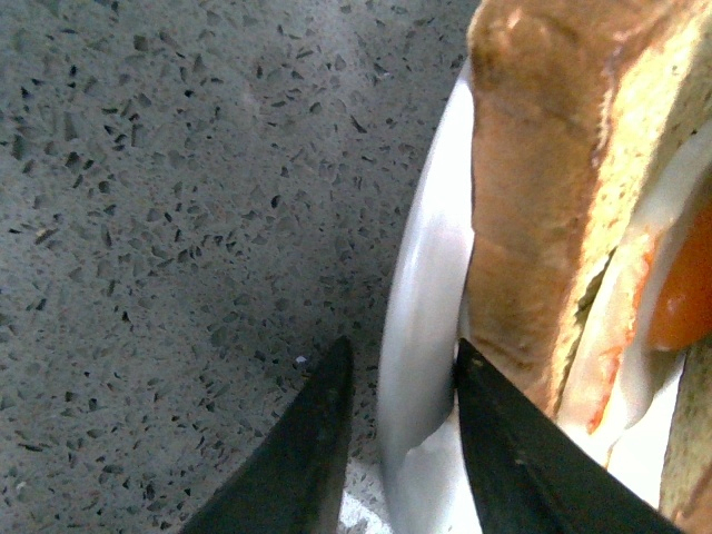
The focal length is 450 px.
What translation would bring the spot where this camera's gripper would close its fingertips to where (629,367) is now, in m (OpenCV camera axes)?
(0.058, 0.005, 0.008)

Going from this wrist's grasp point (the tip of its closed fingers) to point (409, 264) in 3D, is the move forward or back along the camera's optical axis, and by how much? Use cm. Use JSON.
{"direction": "back", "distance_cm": 2.2}

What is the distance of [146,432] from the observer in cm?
8.3

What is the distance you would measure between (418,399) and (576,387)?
0.151ft

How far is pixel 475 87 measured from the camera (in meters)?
0.069

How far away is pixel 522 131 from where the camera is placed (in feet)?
0.221

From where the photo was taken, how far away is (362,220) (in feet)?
0.314

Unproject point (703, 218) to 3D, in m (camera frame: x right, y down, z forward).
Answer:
(0.079, -0.013, 0.100)

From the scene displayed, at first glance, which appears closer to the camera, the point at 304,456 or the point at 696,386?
the point at 304,456

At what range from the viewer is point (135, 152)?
0.071 meters

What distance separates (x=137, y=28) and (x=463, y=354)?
82mm

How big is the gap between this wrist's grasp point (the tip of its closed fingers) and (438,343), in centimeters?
1.8

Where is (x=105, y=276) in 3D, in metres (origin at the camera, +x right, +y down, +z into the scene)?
(-0.041, 0.000, 0.073)

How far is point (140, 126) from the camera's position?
2.79 inches

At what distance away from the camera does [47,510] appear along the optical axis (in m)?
0.077

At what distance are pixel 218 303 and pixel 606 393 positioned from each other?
95 mm

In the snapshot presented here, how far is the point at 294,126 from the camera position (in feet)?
0.272

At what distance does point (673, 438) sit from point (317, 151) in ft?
0.428

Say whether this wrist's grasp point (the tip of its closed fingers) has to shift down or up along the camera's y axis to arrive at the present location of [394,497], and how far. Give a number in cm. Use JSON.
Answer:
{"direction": "down", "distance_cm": 2.9}

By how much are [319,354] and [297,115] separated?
0.050 meters

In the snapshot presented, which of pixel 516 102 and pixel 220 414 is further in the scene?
pixel 220 414

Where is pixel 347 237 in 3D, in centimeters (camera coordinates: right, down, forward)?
(-0.2, -0.8, 9.5)

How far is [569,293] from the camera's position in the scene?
8.5 cm

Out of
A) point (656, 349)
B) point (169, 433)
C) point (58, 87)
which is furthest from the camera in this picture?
point (656, 349)

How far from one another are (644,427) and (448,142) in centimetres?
11.5

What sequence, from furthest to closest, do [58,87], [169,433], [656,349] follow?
[656,349], [169,433], [58,87]

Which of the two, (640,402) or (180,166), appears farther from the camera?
(640,402)
